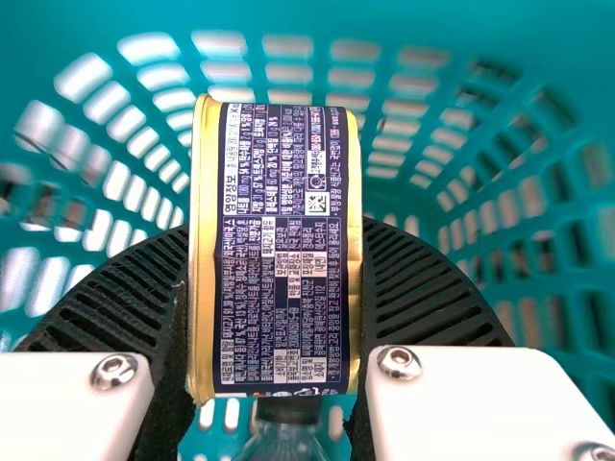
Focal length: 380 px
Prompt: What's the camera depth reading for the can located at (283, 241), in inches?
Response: 4.1 in.

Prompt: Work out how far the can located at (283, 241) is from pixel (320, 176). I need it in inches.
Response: 0.9 in.

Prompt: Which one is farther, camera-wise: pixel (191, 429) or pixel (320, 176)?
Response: Pixel (191, 429).

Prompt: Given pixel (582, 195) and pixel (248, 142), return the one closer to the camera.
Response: Pixel (248, 142).

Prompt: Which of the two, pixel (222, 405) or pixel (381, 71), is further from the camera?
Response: Pixel (222, 405).

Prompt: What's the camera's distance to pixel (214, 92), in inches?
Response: 8.7 in.

